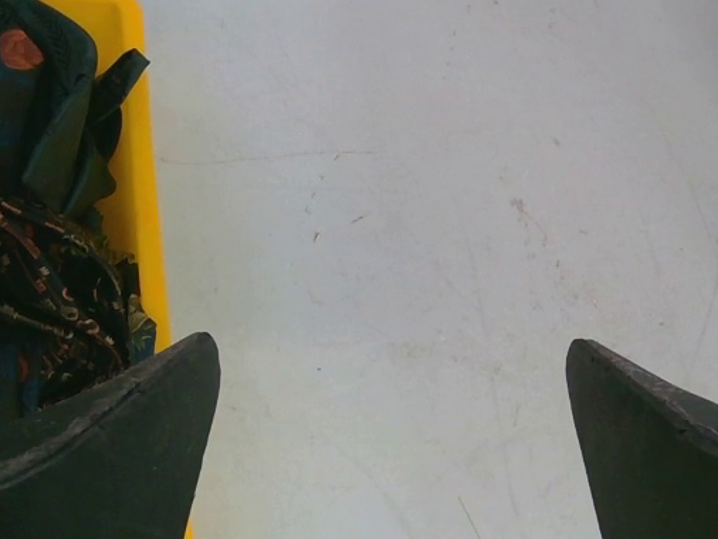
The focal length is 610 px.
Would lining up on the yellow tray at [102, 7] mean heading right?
nope
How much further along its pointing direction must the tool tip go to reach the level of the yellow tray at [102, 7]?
25.1 cm from the fingertips.
